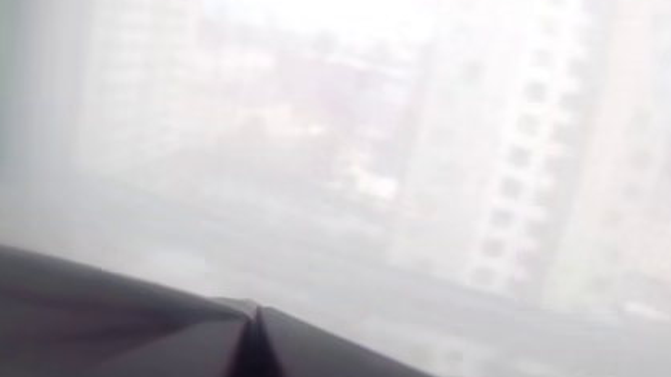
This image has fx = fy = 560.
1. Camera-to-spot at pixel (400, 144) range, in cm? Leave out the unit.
74.5
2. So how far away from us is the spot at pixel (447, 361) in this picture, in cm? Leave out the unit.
78.4
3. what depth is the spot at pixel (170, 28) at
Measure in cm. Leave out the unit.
76.8
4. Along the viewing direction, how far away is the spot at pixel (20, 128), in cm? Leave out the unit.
85.5
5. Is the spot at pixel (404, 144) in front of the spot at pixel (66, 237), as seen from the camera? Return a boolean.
true
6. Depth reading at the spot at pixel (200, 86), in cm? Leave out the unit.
77.9
